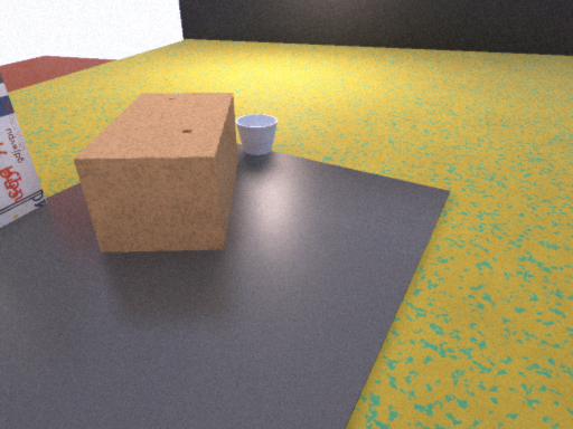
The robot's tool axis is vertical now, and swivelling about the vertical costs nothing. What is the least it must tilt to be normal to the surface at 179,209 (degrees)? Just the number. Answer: 90
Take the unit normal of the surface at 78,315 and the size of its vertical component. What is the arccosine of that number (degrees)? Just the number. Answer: 0
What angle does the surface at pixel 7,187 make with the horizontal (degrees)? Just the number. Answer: 90
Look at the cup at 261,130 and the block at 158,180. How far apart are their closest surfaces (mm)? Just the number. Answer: 18
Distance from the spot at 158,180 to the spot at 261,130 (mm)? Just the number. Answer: 193
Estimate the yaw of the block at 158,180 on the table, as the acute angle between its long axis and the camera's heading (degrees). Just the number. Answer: 2
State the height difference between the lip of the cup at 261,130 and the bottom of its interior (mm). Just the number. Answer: 30
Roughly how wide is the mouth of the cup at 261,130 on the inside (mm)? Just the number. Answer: 45
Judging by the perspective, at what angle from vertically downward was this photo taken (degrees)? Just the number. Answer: 59
